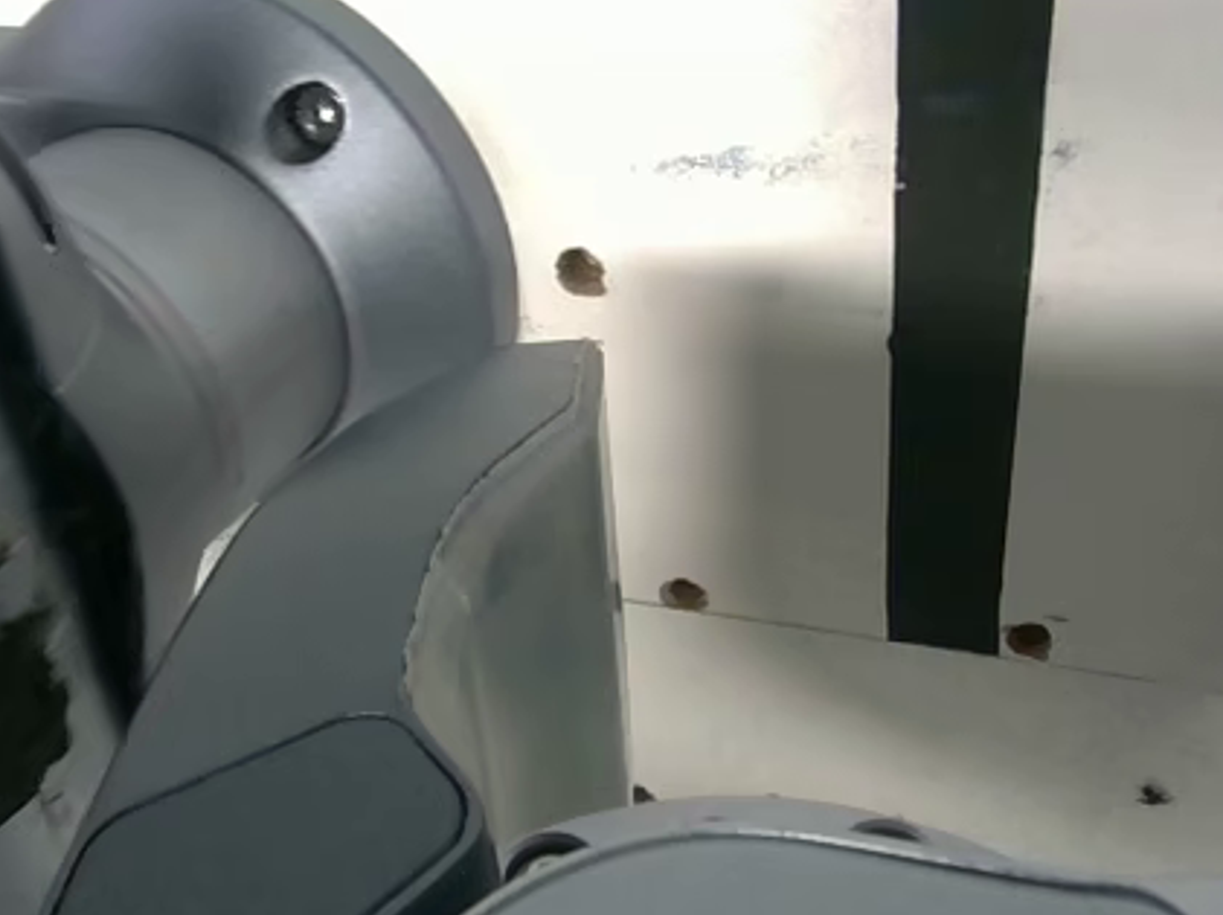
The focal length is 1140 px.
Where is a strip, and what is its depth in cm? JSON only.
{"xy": [974, 196], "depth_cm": 16.5}
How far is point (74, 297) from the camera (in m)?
0.140
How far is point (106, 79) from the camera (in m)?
0.179
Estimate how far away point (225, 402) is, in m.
0.164
